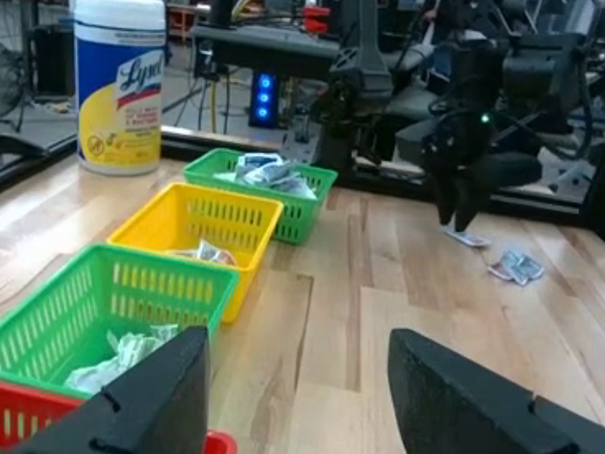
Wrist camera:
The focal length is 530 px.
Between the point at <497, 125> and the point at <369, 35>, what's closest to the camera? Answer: The point at <497, 125>.
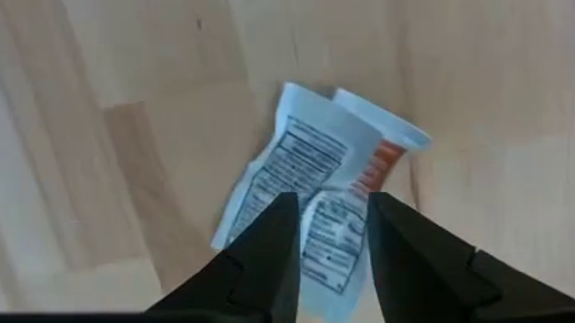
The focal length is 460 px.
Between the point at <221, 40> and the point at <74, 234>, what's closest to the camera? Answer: The point at <221, 40>.
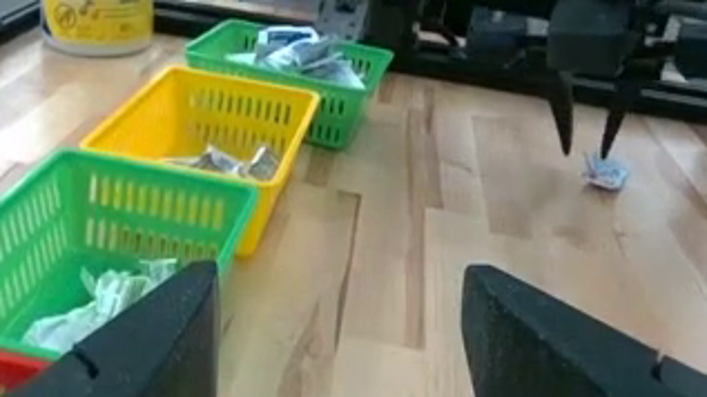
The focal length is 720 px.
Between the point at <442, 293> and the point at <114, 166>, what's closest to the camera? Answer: The point at <114, 166>.
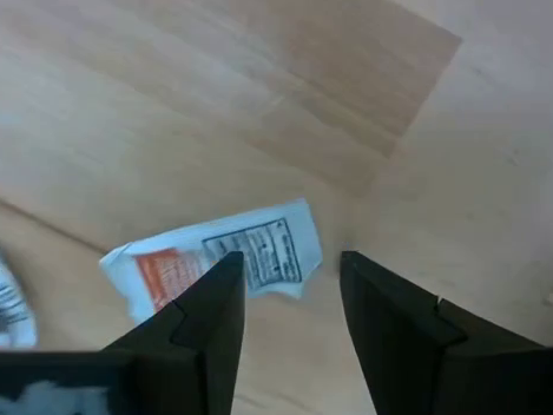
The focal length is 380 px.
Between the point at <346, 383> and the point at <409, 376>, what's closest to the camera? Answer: The point at <409, 376>.
